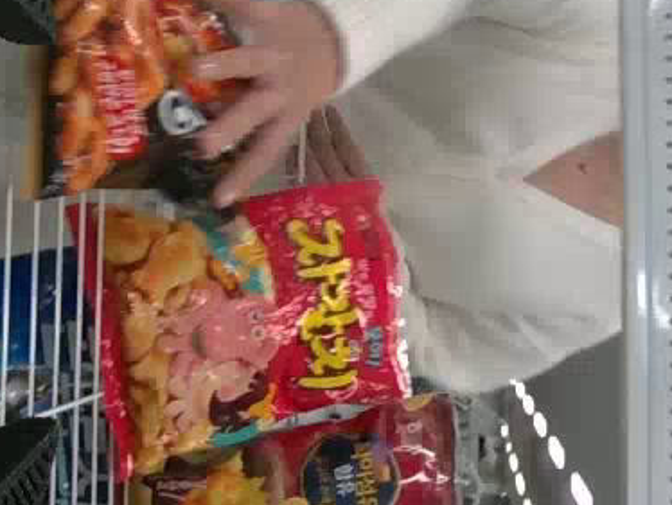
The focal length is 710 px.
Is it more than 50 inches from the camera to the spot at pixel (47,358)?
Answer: No
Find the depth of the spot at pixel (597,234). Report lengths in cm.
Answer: 64.5 centimetres
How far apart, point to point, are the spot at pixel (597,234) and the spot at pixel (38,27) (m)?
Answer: 0.584 metres
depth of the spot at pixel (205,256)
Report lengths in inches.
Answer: 18.3 inches
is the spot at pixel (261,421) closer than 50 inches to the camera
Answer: Yes
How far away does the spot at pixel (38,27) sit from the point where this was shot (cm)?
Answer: 14.7 centimetres
